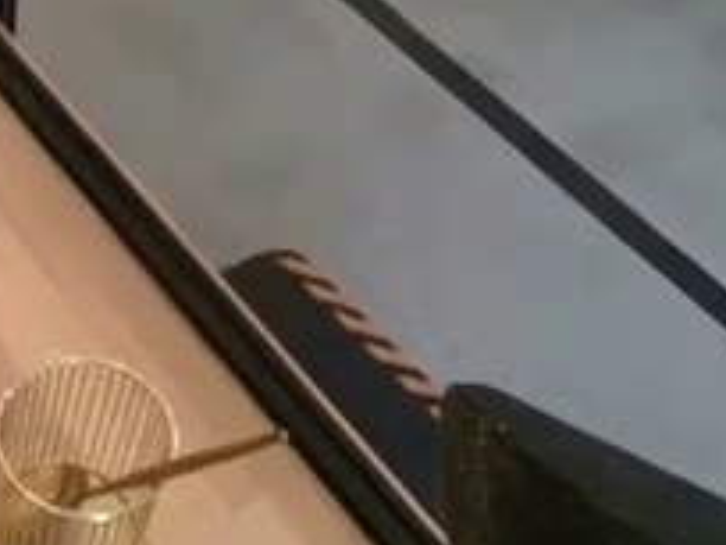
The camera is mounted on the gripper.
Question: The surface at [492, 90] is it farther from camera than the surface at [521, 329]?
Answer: yes

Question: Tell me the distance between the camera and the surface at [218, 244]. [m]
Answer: 1.86 m

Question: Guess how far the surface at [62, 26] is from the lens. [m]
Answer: 2.08 m

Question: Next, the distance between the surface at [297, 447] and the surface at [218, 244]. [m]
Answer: 1.25 m

